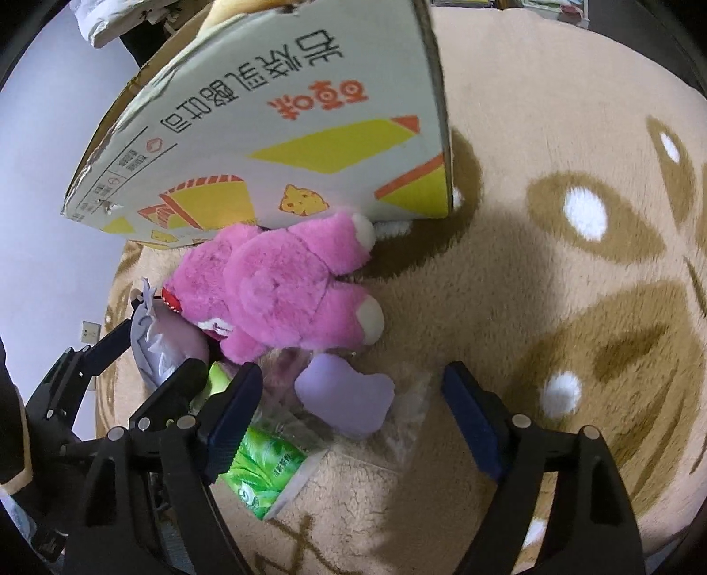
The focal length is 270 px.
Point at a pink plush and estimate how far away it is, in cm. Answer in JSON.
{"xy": [259, 290], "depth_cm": 10.1}
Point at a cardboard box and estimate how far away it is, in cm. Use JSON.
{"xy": [283, 116], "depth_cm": 6.2}
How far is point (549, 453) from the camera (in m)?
0.056
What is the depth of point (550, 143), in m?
0.104
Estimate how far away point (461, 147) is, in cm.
12.4
